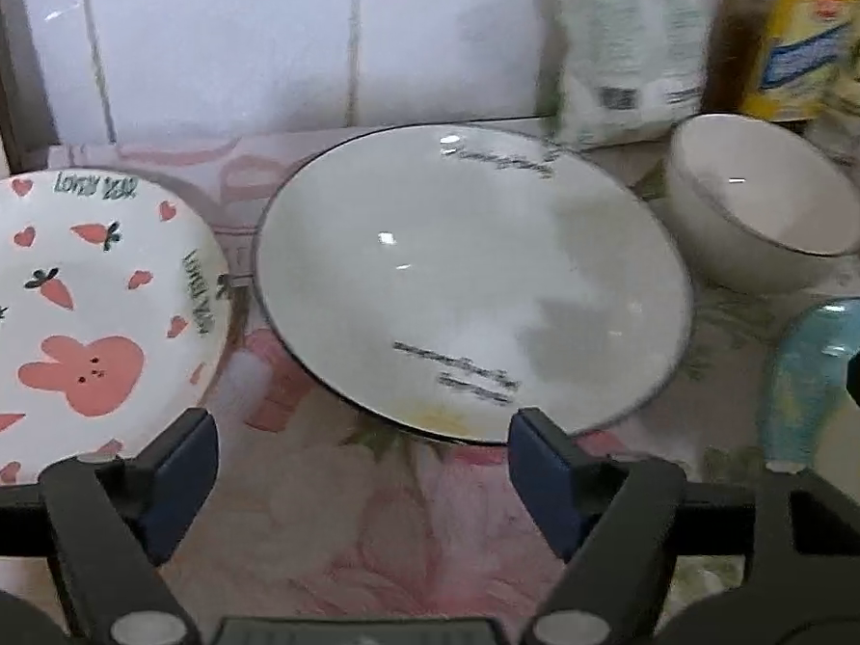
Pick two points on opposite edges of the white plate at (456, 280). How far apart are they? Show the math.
Physical span ≈ 19.5 cm
Opposite edges: (255, 255), (691, 314)
Span in the image = √((691 − 255)² + (314 − 255)²) = 440 px
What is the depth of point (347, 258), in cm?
34.4
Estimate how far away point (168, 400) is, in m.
0.291
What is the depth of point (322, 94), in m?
0.441
